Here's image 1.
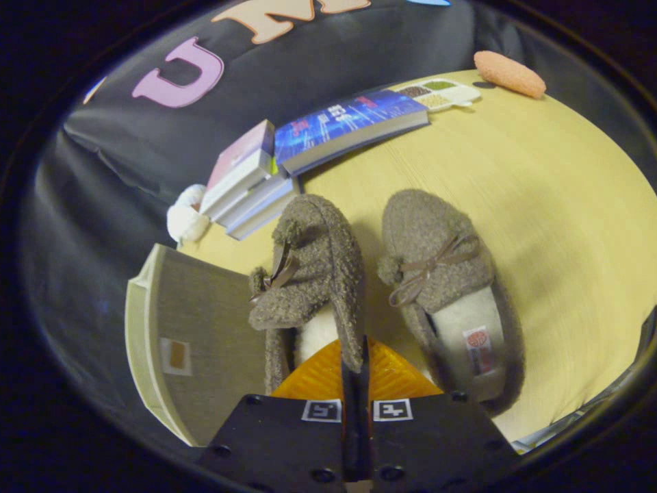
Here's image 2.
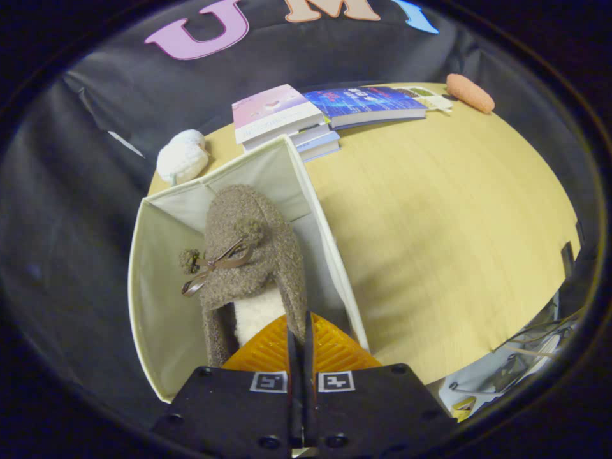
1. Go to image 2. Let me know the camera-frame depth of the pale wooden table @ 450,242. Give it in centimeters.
24.3
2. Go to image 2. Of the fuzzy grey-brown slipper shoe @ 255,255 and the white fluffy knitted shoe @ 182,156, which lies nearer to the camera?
fuzzy grey-brown slipper shoe
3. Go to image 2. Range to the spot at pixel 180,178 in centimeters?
41.5
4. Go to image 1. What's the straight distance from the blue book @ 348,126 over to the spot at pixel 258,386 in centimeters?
43.1
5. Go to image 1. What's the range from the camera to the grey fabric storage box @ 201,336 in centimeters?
18.6
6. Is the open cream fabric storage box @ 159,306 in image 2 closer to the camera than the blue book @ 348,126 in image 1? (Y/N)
Y
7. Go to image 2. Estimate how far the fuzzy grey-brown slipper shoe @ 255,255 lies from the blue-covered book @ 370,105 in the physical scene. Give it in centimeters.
41.8
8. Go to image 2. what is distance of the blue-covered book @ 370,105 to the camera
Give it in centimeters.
34.9
